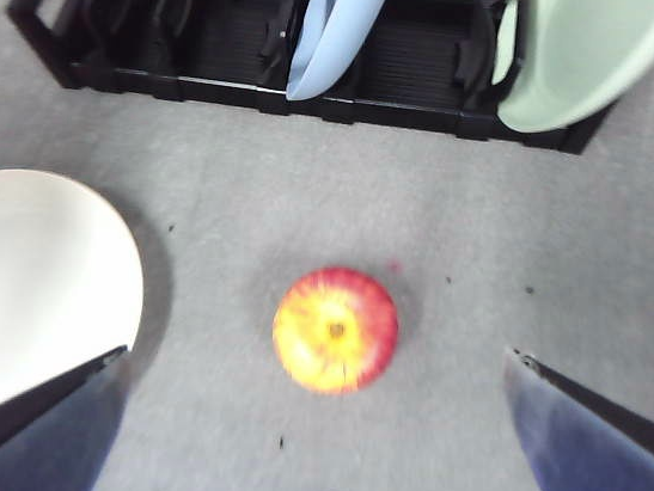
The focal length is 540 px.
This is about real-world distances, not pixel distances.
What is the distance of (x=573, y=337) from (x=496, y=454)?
0.090 metres

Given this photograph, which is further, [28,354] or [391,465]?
[28,354]

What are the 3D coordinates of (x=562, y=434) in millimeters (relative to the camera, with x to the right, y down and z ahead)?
(43, 35, 99)

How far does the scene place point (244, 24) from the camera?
44.2cm

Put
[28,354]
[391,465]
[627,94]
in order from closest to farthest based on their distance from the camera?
1. [391,465]
2. [28,354]
3. [627,94]

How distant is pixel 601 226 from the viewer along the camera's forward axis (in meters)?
0.370

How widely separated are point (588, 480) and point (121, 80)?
1.363 ft

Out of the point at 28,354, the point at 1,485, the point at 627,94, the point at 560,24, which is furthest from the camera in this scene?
the point at 627,94

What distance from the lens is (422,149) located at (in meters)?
0.398

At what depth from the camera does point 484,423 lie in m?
0.327

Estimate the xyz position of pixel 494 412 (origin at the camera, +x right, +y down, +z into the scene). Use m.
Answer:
(0.103, 0.103, 0.329)

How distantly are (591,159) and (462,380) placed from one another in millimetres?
188

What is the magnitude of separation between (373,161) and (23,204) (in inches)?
10.05

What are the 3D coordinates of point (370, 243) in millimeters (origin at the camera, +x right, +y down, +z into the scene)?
(30, -2, 373)

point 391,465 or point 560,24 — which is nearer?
point 391,465

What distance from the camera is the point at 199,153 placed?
40.5 cm

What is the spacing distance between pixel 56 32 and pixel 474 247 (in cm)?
33.9

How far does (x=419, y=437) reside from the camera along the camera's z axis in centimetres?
32.6

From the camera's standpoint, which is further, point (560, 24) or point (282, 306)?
point (560, 24)

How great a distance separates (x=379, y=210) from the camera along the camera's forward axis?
0.381 meters

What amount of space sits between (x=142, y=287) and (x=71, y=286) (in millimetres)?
49

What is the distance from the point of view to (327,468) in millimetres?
322

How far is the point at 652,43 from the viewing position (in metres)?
0.259
